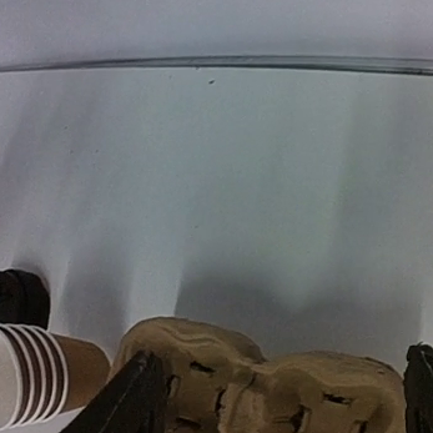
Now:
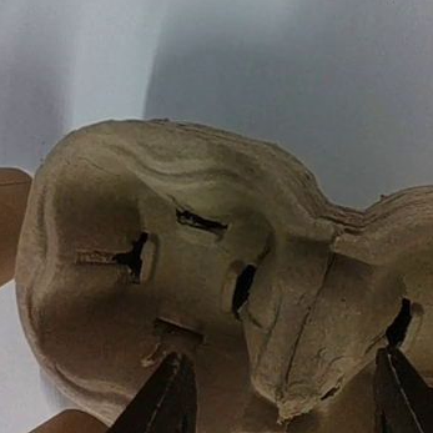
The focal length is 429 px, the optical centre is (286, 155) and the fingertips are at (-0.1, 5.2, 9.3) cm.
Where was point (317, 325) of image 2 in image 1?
[245, 401]
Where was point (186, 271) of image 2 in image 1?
[193, 392]
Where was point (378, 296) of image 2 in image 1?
[277, 394]
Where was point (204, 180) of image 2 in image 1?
[202, 342]
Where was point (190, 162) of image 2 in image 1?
[197, 335]
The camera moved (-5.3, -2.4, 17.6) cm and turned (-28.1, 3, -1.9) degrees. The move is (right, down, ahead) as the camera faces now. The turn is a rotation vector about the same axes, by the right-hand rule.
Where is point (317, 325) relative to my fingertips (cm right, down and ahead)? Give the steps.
Same point in image 1: (245, 401)
Lens distortion: too large to triangulate
Depth ≈ 11.3 cm
Right of the camera ≈ 0.9 cm
Down from the camera ≈ 4.7 cm
From the fingertips = (right, down, depth) − fingertips = (0.9, 4.7, 11.3) − (-0.1, 5.2, 9.3) = (1.0, -0.5, 2.0) cm
Is that point where the fingertips would close? no
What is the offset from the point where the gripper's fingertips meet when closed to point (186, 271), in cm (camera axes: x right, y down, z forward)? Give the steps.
Same point in image 1: (193, 392)
Lens distortion: too large to triangulate
Depth ≈ 16.3 cm
Right of the camera ≈ -4.0 cm
Down from the camera ≈ 4.6 cm
From the fingertips = (right, down, depth) − fingertips = (-4.0, 4.6, 16.3) − (-0.1, 5.2, 9.3) = (-3.9, -0.6, 7.0) cm
Is that point where the fingertips would close? no
